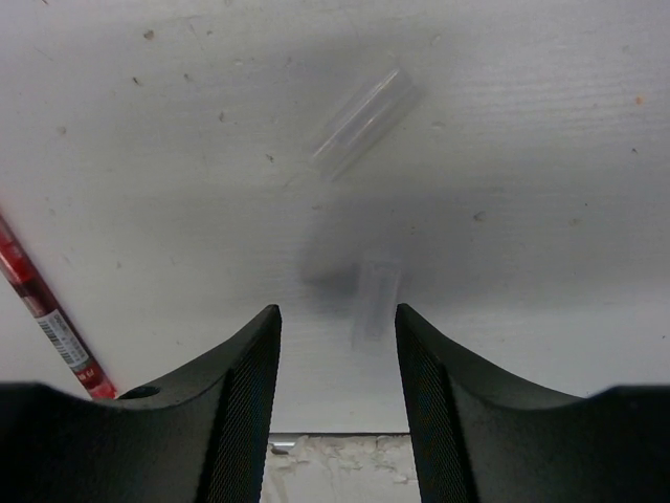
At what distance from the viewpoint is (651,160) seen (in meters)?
0.128

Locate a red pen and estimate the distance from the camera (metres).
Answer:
(42,304), 0.180 metres

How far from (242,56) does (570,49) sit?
96 mm

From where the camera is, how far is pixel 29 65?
0.442 feet

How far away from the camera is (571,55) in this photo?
11.6 cm

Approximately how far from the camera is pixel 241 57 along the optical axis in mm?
126

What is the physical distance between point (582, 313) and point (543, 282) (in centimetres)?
2.2

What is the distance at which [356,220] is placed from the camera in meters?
0.149

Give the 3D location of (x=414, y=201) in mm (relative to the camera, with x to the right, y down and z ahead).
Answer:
(25, -20, 143)

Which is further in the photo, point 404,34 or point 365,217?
point 365,217

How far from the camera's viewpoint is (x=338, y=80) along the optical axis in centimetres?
12.7

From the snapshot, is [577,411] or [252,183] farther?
[252,183]

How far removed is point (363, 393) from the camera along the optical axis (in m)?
0.192

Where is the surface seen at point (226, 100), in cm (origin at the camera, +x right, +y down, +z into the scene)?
(-3.8, -5.1, 13.3)

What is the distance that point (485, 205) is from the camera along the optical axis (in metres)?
0.141

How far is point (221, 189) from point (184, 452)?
0.106 metres

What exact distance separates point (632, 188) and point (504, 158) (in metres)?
0.043

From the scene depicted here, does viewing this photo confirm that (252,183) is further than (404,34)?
Yes
